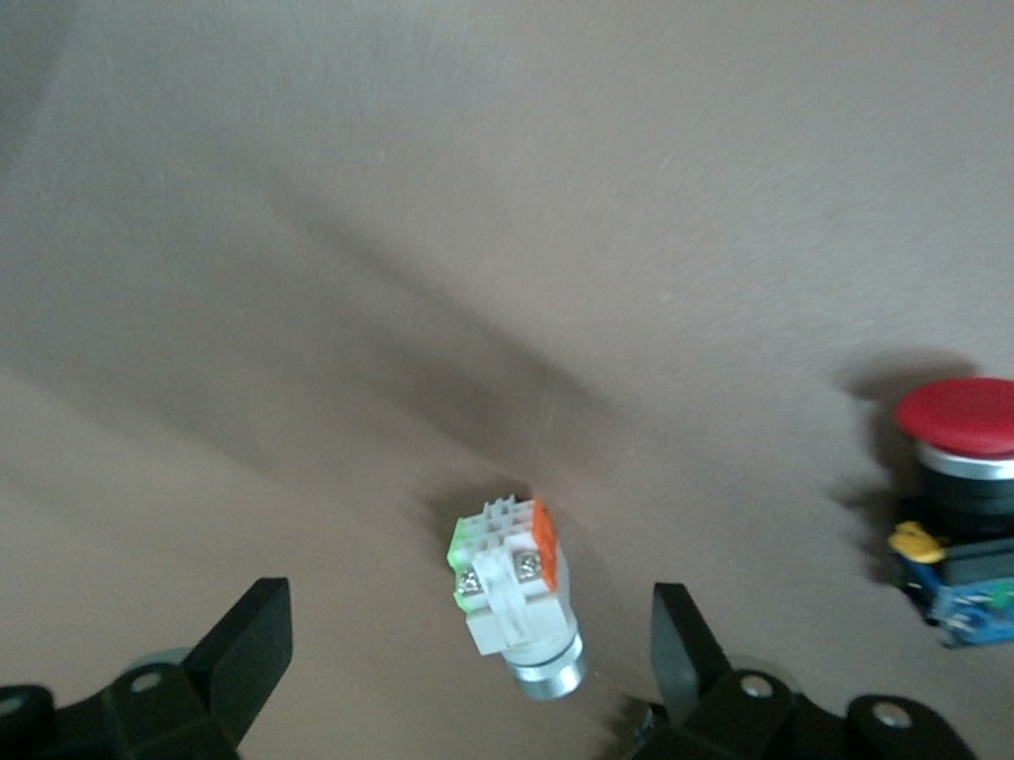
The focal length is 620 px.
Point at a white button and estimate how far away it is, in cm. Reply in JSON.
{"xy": [515, 594], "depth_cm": 18.6}
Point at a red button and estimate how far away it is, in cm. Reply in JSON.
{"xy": [965, 483], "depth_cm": 17.2}
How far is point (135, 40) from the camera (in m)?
0.176
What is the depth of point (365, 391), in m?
0.205
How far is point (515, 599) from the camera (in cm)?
18.6
